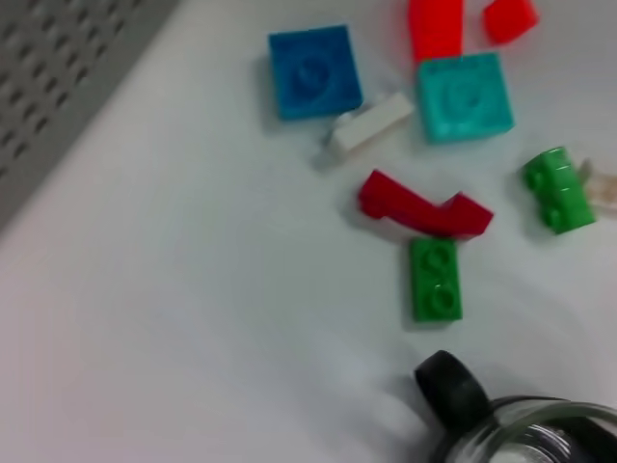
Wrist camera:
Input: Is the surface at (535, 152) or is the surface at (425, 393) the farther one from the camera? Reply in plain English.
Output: The surface at (535, 152), I'd say.
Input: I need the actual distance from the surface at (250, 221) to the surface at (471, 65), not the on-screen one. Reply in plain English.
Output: Around 11.0 cm.
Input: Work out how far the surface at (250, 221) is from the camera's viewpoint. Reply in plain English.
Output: Depth: 23.0 cm.
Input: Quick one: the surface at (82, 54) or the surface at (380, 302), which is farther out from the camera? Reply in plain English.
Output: It's the surface at (380, 302).
